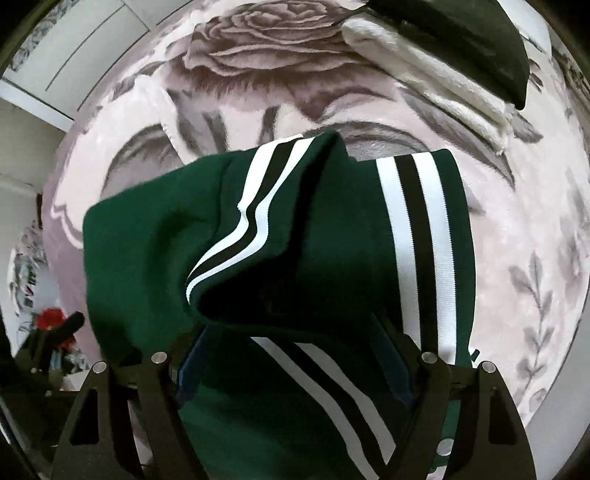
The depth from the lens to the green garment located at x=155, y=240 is 13.7 cm.
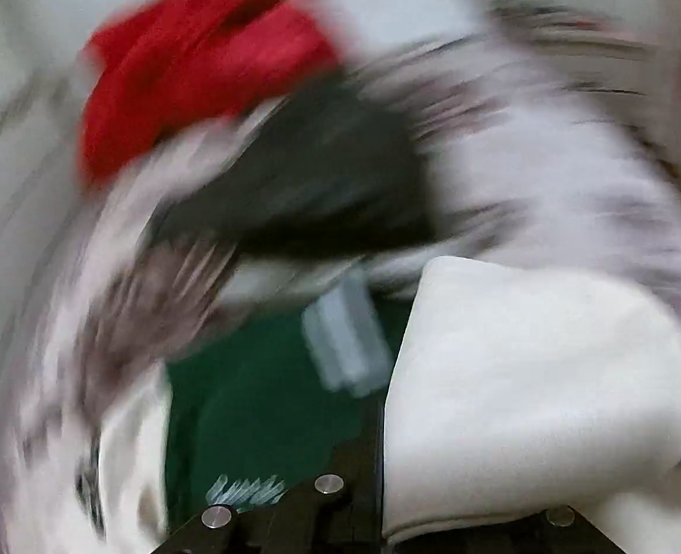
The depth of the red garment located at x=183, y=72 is 75.6 cm.
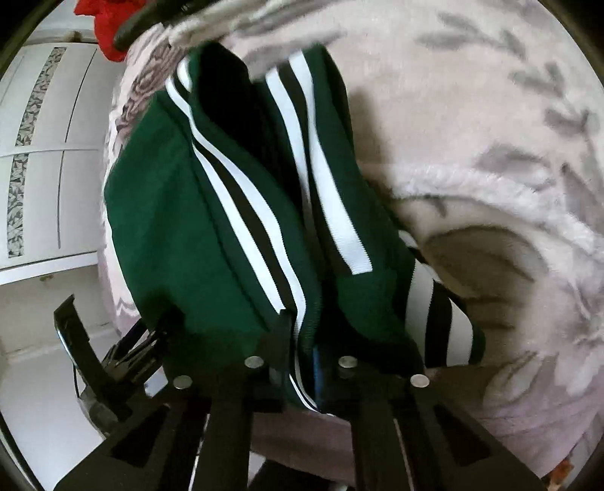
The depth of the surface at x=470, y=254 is 15.6 cm.
